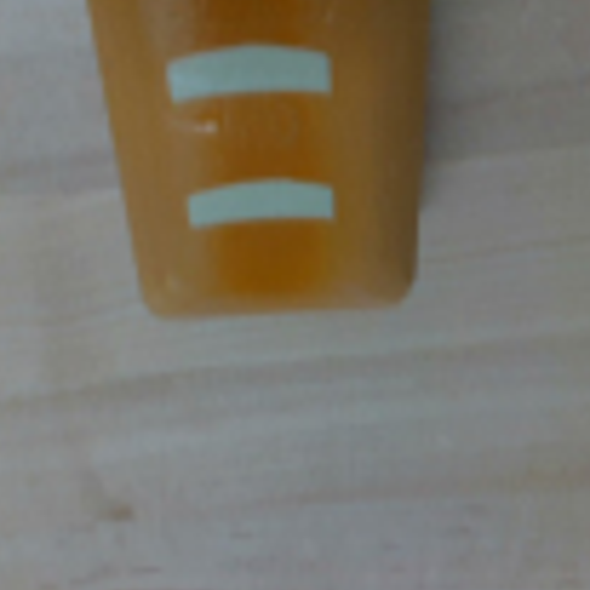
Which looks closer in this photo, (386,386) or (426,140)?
(426,140)

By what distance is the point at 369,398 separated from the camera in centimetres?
15.7

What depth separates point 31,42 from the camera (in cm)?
11.5

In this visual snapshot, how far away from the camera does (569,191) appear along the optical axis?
5.10 inches

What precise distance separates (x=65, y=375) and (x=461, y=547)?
10.3 cm

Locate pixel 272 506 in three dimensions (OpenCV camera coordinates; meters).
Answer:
(-0.006, 0.039, 0.176)

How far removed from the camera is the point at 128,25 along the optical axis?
0.089 m

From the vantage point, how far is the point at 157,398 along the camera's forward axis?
157mm

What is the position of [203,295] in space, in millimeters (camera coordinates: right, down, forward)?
(-14, 0, 107)

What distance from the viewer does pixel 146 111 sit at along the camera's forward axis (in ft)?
0.309

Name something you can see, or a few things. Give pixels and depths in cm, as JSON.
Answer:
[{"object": "loaf", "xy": [277, 111], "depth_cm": 9.1}]

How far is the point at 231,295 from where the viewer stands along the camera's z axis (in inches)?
4.21

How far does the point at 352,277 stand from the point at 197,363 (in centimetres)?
5.5

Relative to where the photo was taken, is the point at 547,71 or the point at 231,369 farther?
the point at 231,369

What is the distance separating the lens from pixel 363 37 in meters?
0.089

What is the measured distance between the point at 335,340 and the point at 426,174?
35 mm

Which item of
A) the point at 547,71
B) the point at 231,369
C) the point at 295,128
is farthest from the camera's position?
the point at 231,369

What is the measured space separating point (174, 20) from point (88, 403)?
0.089 metres
